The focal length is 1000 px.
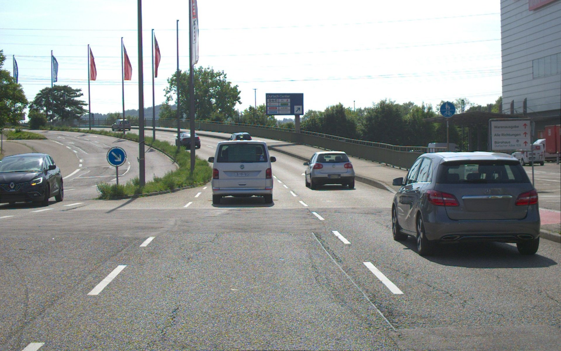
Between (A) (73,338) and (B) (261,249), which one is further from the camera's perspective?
(B) (261,249)

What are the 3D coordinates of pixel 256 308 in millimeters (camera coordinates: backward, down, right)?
(-9852, 1332, -222)

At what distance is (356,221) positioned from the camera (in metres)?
21.3

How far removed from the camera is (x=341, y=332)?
28.0 ft

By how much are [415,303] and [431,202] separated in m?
3.97

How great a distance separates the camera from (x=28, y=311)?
9551 millimetres

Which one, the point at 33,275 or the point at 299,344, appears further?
the point at 33,275

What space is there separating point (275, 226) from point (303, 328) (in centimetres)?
1133

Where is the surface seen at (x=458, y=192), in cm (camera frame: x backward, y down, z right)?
(-1385, 29, 250)

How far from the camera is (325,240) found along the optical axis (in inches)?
681

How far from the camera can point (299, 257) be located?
14.5m

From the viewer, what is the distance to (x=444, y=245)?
1422 cm

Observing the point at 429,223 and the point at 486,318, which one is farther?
the point at 429,223

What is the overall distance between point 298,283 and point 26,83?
60.0 meters

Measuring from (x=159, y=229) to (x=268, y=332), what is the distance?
11.1 meters

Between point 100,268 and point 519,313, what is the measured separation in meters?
5.84

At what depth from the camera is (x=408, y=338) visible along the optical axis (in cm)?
827

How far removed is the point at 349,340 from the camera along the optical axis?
26.8ft

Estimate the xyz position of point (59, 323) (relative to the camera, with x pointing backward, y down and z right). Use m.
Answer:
(-8.91, 1.33, -1.95)

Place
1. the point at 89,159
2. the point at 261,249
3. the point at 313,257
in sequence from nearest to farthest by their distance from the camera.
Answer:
the point at 313,257, the point at 261,249, the point at 89,159

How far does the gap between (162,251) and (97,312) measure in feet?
19.2

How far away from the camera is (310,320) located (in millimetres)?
9312

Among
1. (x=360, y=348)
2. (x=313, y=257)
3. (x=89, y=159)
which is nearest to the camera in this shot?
(x=360, y=348)
